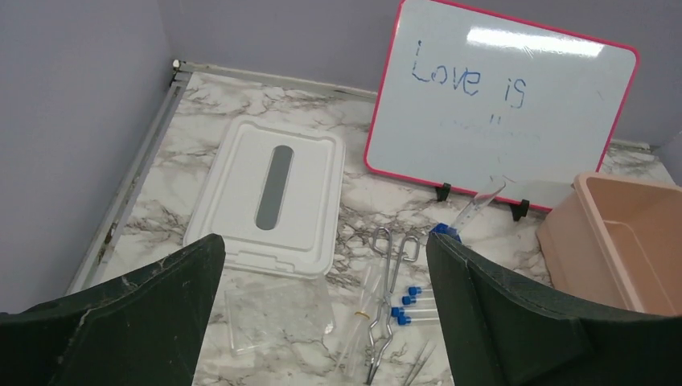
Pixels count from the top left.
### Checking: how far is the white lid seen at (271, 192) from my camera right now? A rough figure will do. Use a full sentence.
In this image, the depth of the white lid seen at (271, 192) is roughly 56 cm.

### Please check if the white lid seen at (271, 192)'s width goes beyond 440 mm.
no

